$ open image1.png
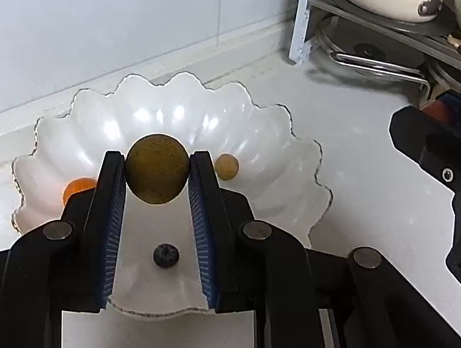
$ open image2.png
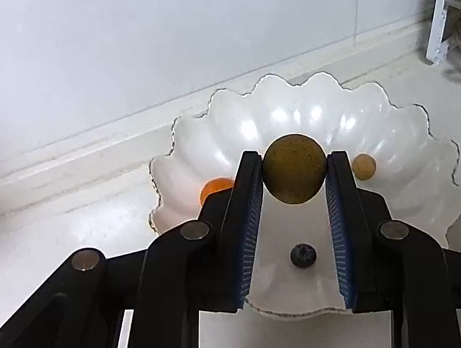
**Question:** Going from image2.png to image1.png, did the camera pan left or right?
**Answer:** Right.

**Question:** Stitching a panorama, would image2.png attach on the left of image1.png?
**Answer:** Yes.

